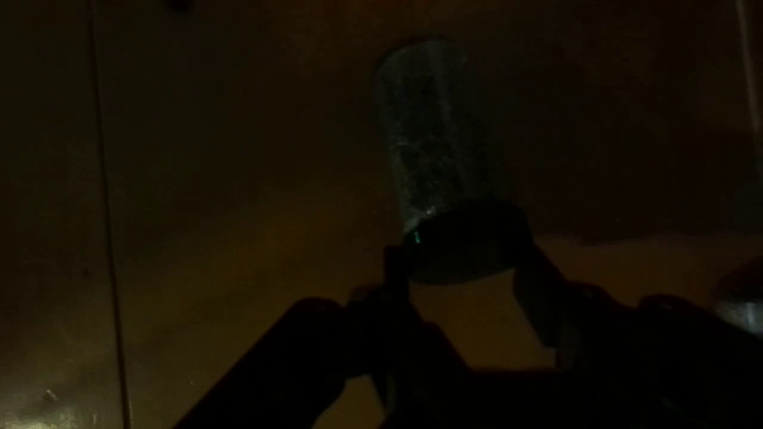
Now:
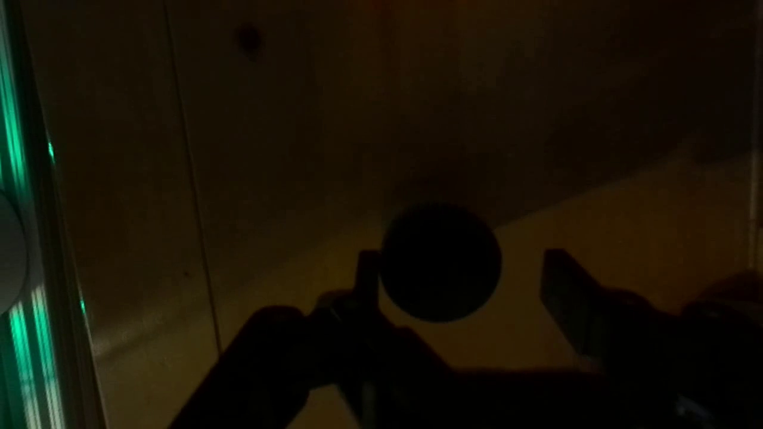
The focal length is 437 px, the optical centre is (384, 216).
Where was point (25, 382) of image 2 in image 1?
out of view
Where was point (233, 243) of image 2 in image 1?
[150, 237]
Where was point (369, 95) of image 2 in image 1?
[318, 57]
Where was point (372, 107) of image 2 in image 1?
[321, 71]
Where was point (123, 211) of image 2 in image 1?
[16, 199]
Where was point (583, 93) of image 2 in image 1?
[561, 52]
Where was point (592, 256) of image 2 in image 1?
[590, 243]
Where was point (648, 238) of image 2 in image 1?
[655, 219]
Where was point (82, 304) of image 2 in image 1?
out of view
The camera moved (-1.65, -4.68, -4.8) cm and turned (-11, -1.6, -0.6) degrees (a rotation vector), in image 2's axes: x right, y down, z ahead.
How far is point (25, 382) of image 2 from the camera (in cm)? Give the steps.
In image 1: out of view, so can't triangulate
Depth ≈ 38.8 cm
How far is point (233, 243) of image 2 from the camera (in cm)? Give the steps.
In image 1: (150, 237)
Lens distortion: small
Corrected for the turn = (150, 237) rotated by (11, 1.6, 0.6) degrees = (164, 151)
Disparity in y = 151 - 243 = -92 px
Pixels from centre = 151 - 216 = -65 px
Depth = (focal length × move down - pixels from centre × move ahead) / disparity = (437 × (-4.68) - (-65) × (-4.8)) / (-92) = (-2045.16 - 312) / (-92) = -2357.16 / (-92) = 25.6 cm
